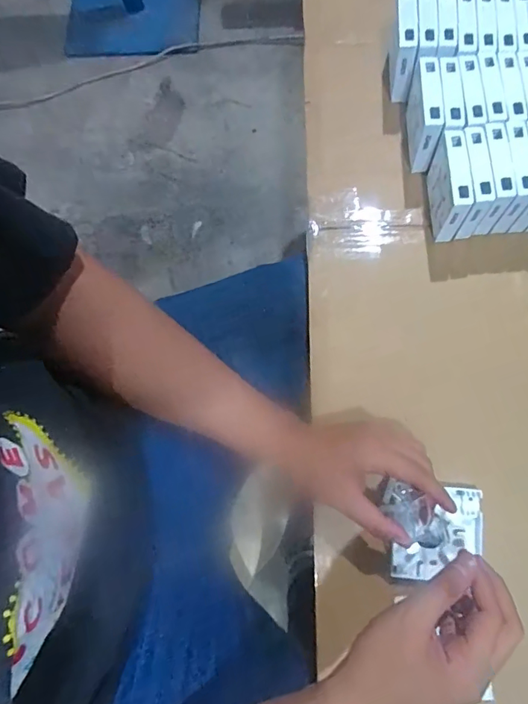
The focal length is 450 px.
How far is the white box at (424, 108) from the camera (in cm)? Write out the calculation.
Edge pixels: (424, 57), (424, 173)
Physical span ≈ 13.4 cm
Span in pixels = 173 - 57 = 116 px
Depth = focal length · physical span / span in pixels = 450 · 13.4 / 116 = 52.0 cm
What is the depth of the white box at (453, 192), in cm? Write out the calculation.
Edge pixels: (443, 131), (454, 237)
Physical span ≈ 11.6 cm
Span in pixels = √((454 - 443)² + (237 - 131)²) = 107 px
Depth = focal length · physical span / span in pixels = 450 · 11.6 / 107 = 48.8 cm
